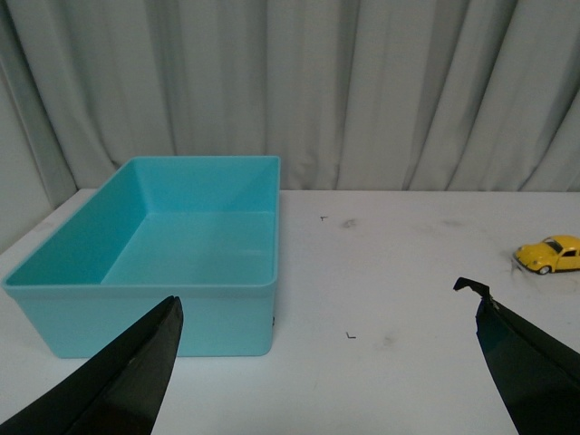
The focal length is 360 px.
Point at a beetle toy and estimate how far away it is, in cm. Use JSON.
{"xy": [549, 253], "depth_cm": 49.6}
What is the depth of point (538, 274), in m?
0.516
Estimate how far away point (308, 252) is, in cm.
56.1
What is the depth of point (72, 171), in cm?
66.3
